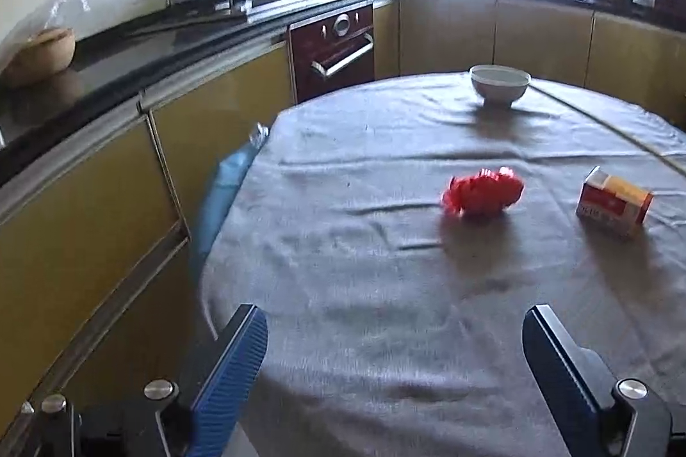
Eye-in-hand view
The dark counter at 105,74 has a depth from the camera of 0.446 m.
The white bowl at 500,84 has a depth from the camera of 0.660 m.
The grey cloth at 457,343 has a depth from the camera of 0.295 m.
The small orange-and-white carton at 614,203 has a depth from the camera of 0.386 m.
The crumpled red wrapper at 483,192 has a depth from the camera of 0.410 m.
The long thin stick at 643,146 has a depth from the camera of 0.580 m.
